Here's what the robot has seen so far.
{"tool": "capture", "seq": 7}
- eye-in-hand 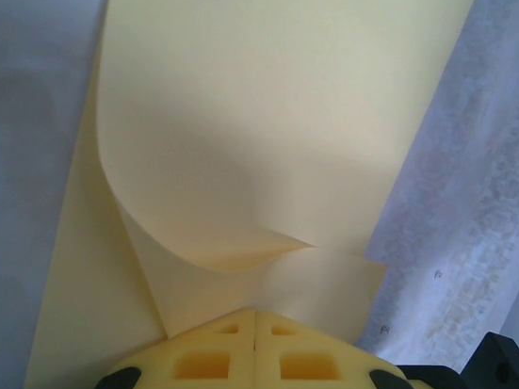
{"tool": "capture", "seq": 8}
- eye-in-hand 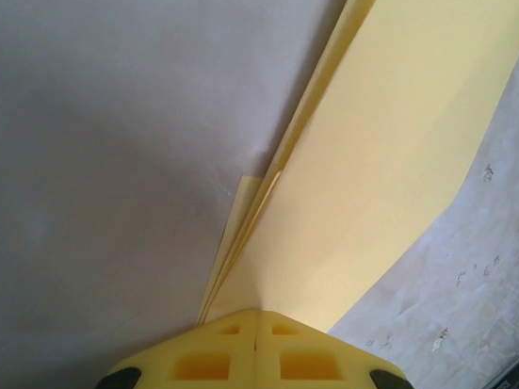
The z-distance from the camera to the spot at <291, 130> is 8 centimeters.
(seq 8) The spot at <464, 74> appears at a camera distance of 11 centimeters.
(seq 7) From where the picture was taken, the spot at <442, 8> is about 11 centimeters away.
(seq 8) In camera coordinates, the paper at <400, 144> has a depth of 11 centimeters.
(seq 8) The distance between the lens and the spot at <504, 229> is 20 centimeters.
